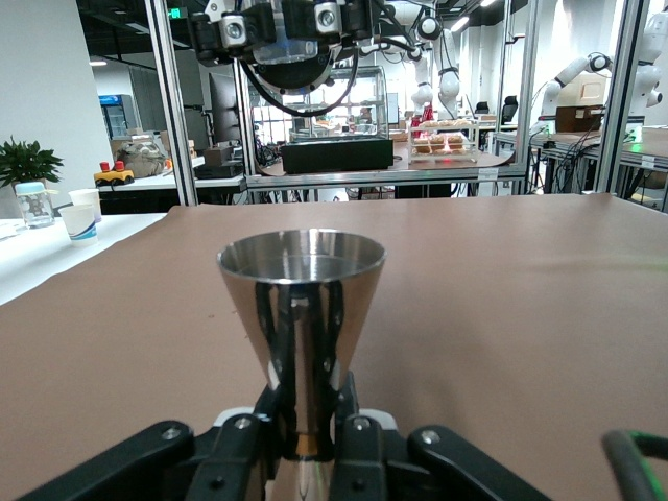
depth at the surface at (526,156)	66.2 inches
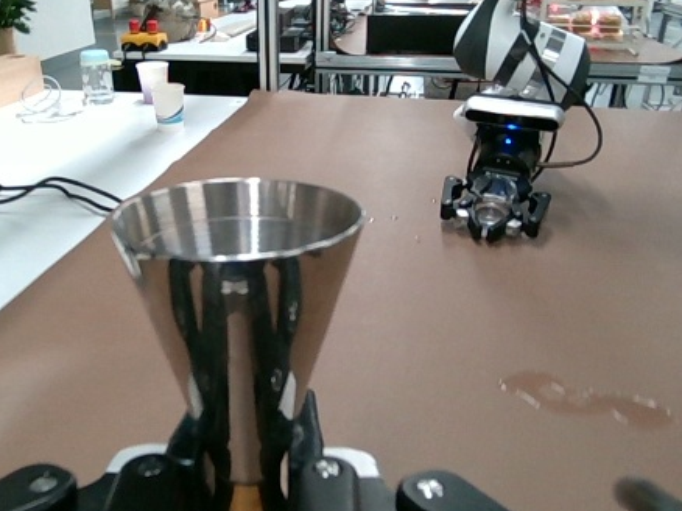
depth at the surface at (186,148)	41.5 inches
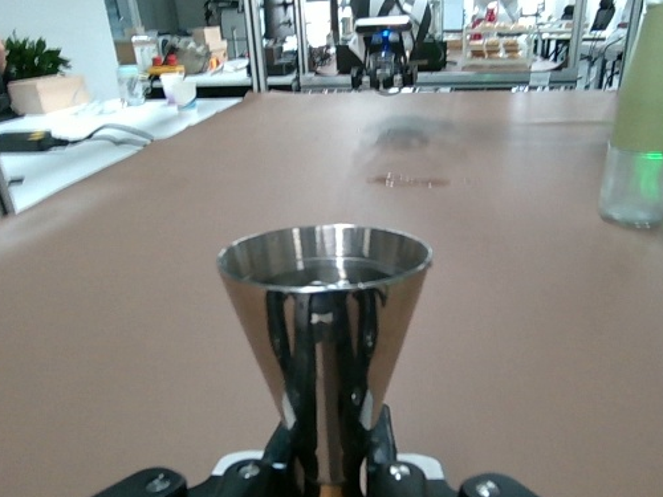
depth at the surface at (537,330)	15.3 inches
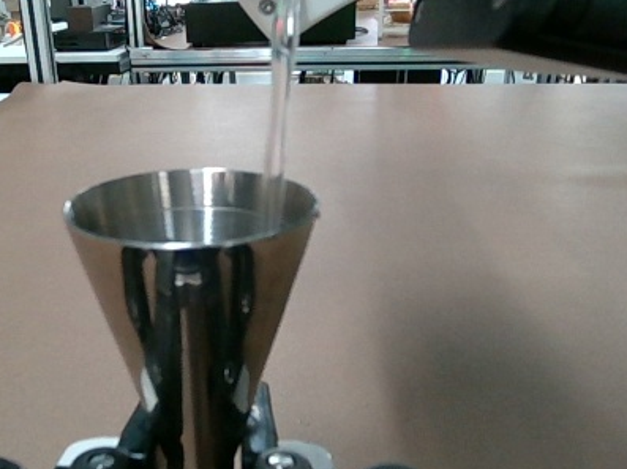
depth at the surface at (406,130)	32.0 inches
